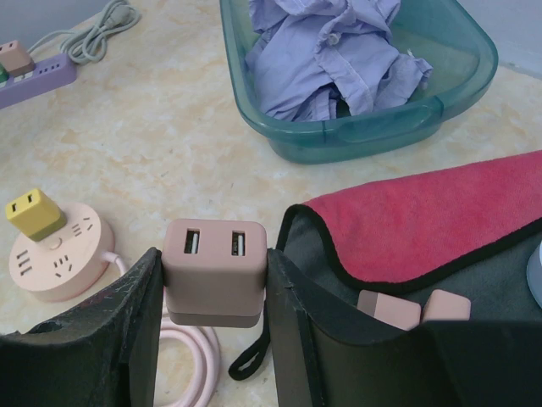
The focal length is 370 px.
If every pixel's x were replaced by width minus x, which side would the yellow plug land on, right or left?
Right.
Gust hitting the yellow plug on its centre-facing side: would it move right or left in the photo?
Left.
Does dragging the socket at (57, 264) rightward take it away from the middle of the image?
No.
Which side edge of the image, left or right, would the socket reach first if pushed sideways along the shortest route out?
Left.
